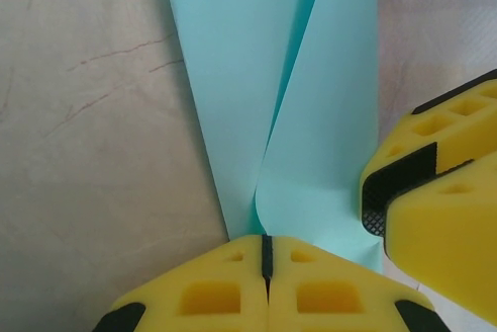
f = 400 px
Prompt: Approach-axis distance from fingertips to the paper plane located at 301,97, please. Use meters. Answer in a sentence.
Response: Along the gripper's pointing direction, the paper plane located at 301,97 lies ahead of the fingertips by 0.025 m.

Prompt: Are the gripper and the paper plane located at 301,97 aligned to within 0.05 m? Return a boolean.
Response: True

